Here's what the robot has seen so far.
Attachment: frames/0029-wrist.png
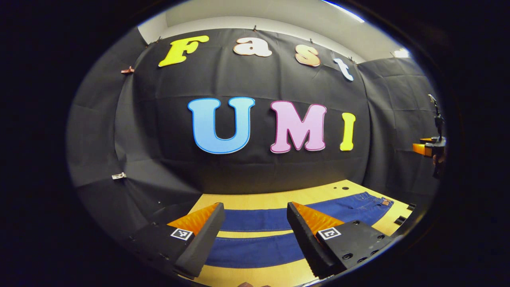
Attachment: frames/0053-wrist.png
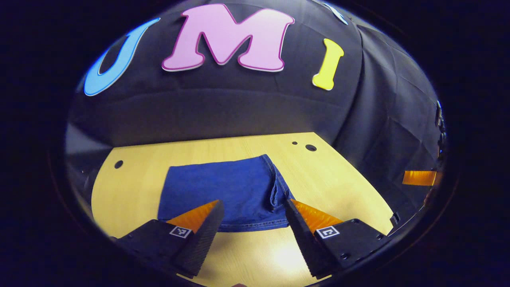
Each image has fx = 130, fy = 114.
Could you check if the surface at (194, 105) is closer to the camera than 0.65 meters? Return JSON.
{"estimate": true}
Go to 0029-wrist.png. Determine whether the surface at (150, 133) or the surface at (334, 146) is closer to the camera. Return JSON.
{"estimate": "surface at (150, 133)"}
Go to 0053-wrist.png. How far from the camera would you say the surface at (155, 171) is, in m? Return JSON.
{"estimate_m": 0.353}
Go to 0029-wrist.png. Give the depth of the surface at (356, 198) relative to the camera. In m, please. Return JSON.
{"estimate_m": 0.547}
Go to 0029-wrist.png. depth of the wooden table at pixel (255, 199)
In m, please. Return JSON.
{"estimate_m": 0.686}
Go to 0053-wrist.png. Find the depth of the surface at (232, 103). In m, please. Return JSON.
{"estimate_m": 0.403}
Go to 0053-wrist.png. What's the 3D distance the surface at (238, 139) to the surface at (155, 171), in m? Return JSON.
{"estimate_m": 0.381}
